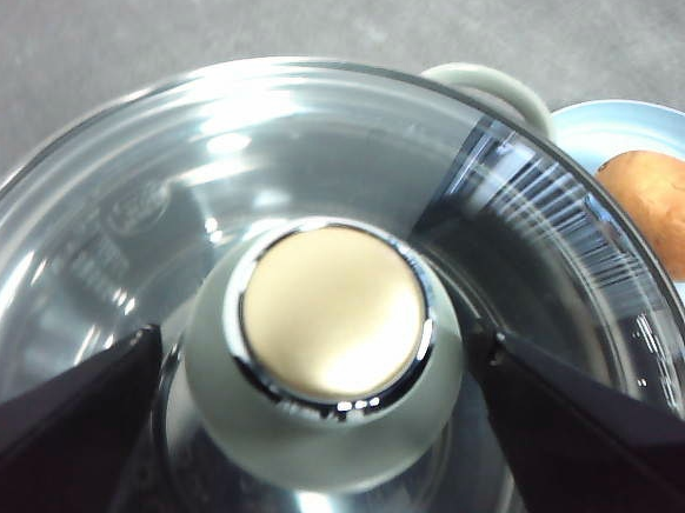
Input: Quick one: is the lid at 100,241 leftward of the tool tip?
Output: yes
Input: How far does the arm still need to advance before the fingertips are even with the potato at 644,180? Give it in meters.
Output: 0.180
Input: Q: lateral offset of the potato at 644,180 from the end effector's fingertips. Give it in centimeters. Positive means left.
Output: -18.5
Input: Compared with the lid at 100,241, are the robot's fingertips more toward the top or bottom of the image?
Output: bottom
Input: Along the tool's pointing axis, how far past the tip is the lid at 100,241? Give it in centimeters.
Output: 7.0
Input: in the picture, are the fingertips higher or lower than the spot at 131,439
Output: higher
